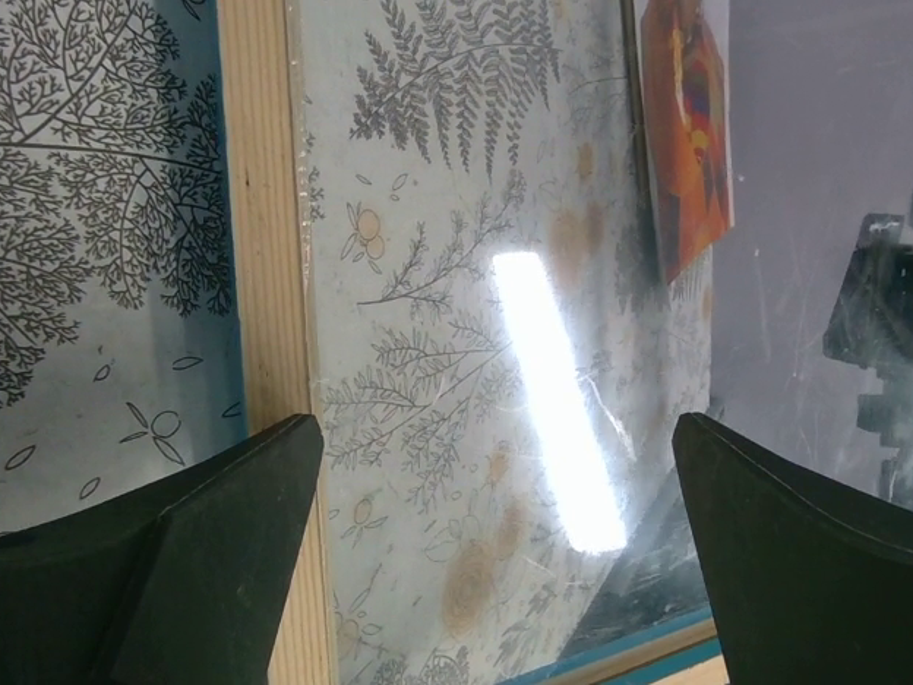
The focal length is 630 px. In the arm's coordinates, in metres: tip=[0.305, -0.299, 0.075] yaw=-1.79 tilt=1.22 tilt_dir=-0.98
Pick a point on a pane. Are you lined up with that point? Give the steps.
Pane: pixel (524, 349)
Going straight down, the gripper lands at: (296, 391)
Error right in the image: about 0.140 m
Error up in the image: about -0.006 m (as if seen from straight overhead; perspective puts the point's pixel above the landing spot)
Image right, in the arm's axes = (cos(yaw), sin(yaw)) = (cos(-1.79), sin(-1.79)) = (-0.217, -0.976)
Image up, in the arm's axes = (-sin(yaw), cos(yaw)) = (0.976, -0.217)
Move = error right * image right + error up * image up = 0.140 * (-0.217, -0.976) + (-0.006) * (0.976, -0.217) = (-0.036, -0.135) m
New position = tip + move = (0.305, -0.299) + (-0.036, -0.135) = (0.269, -0.434) m
Distance to move = sqrt((-0.036)^2 + (-0.135)^2) = 0.140 m
Lined up (within 0.02 m)? 0.140 >= 0.02, so no
